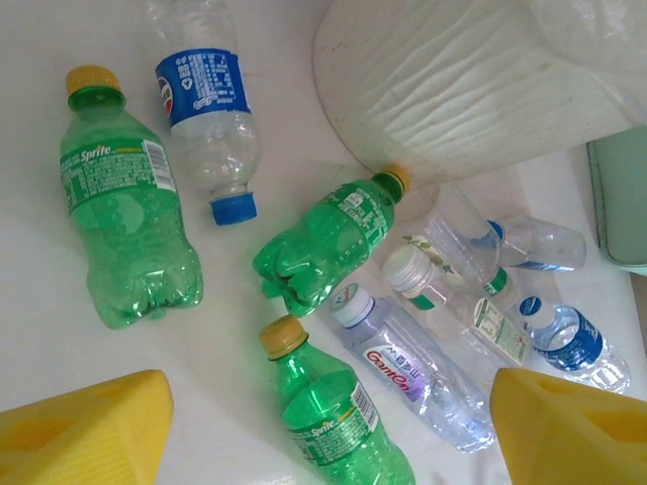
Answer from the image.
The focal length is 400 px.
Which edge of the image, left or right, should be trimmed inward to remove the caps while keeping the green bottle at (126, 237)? right
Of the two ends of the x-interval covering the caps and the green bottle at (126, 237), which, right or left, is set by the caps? right
